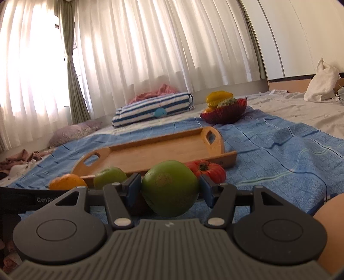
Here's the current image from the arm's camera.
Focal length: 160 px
* **range to the empty tray located at (150, 153):** 429 millimeters
* **range to the green apple located at (170, 187):** 119 millimeters
* **range to point (50, 45):** 1349 millimeters
* **range to point (124, 148):** 536 millimeters
* **range to point (275, 179):** 175 millimeters
* **range to point (286, 234):** 40 millimeters
* **foreground pick, point (264, 33) vs point (197, 94):** Point (264, 33)
* **estimated depth of point (216, 80):** 1702 millimeters
